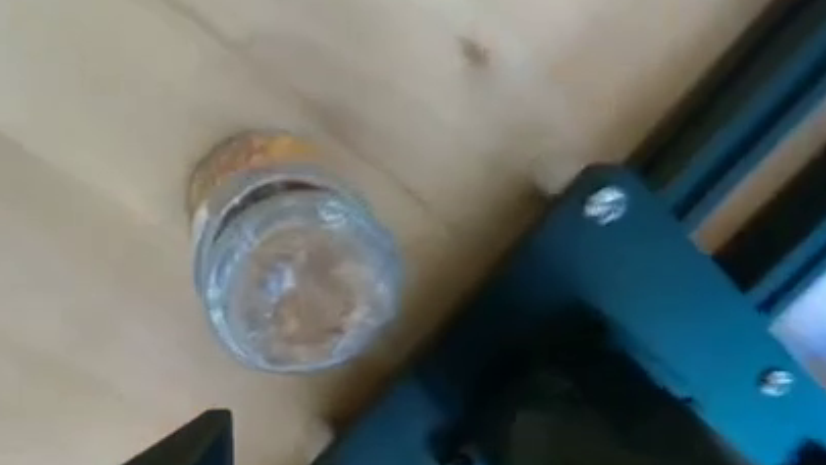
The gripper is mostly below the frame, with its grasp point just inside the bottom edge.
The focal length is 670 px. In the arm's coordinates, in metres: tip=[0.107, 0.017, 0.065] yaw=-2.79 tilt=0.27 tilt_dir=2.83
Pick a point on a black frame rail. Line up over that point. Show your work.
Black frame rail: at (755, 92)
Where the gripper would land: (342, 353)
Error right in the image: about 0.119 m
Error up in the image: about 0.039 m
Image right, in the arm's axes = (cos(yaw), sin(yaw)) = (cos(-2.79), sin(-2.79)) = (-0.939, -0.344)
Image up, in the arm's axes = (-sin(yaw), cos(yaw)) = (0.344, -0.939)
Move = error right * image right + error up * image up = 0.119 * (-0.939, -0.344) + 0.039 * (0.344, -0.939) = (-0.098, -0.078) m
Target = tip + move = (0.107, 0.017) + (-0.098, -0.078) = (0.009, -0.061) m
Length of the move = sqrt((-0.098)^2 + (-0.078)^2) = 0.125 m
Already lined up (within 0.02 m)? 0.125 >= 0.02, so no
